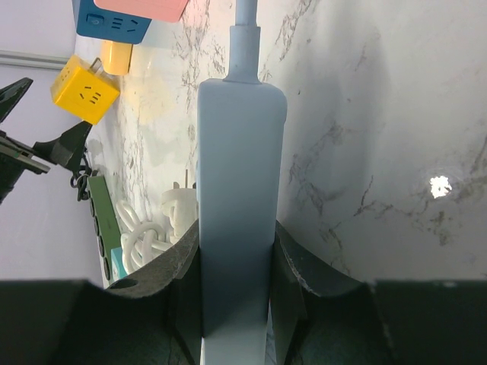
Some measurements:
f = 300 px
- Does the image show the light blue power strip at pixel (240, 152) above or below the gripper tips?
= above
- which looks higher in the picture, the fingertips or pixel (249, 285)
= the fingertips
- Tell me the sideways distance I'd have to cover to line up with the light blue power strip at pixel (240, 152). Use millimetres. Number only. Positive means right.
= 1
